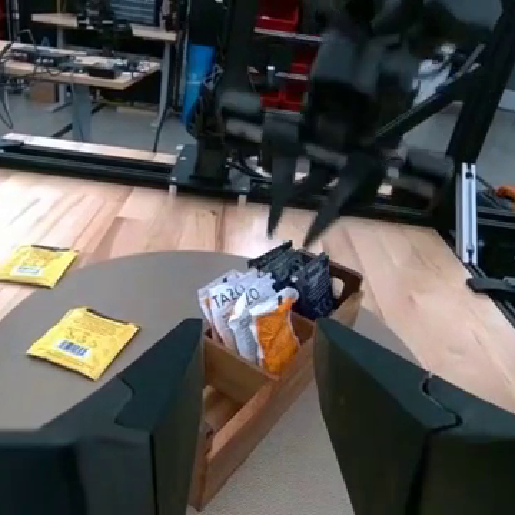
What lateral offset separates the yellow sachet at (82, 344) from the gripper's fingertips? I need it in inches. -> 4.9 in to the left
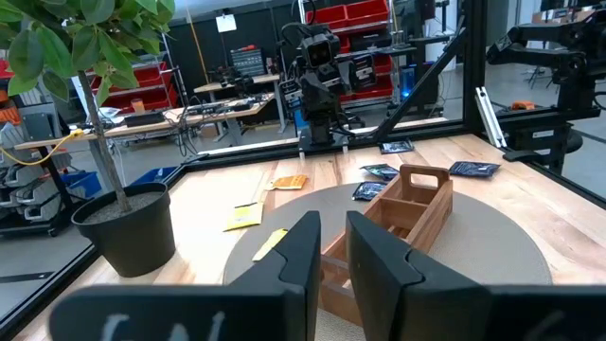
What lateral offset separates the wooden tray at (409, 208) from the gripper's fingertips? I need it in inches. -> 4.8 in to the right
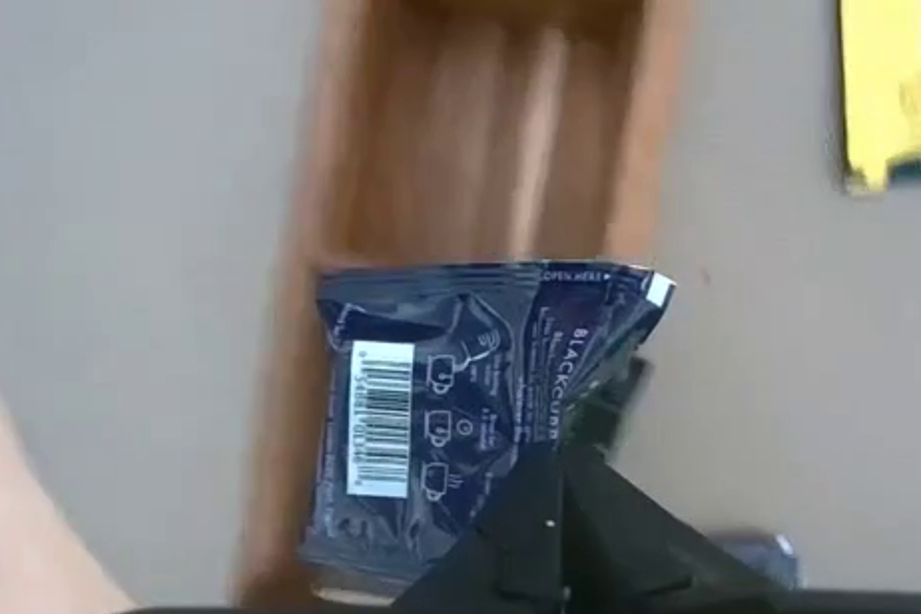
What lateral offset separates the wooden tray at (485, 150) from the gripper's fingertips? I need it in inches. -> 0.5 in to the left
